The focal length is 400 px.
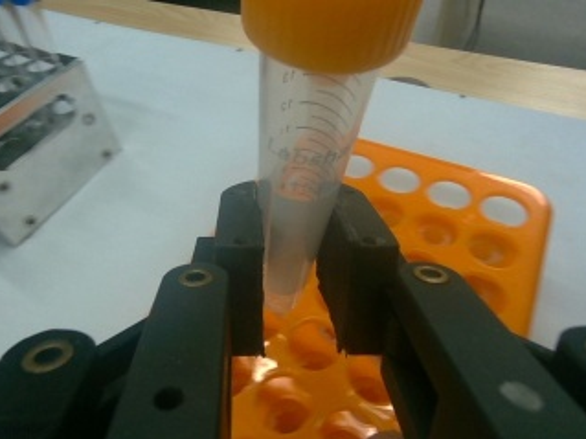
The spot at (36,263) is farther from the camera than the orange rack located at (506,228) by 2.4 in.
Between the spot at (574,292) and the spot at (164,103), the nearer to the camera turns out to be the spot at (574,292).
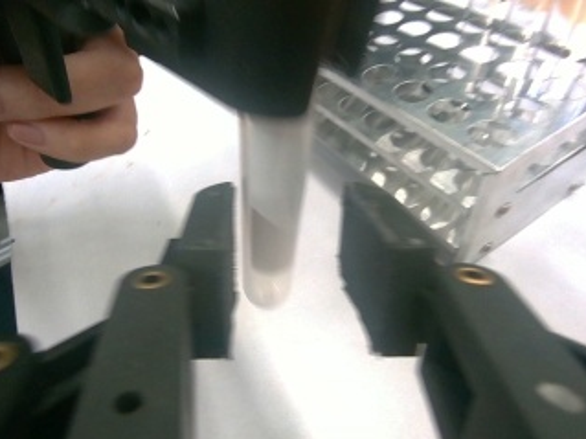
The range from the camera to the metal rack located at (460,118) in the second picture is 7.5 in.
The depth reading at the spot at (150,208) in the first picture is 9.9 in.
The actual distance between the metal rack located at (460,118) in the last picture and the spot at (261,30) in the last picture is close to 6.2 in.
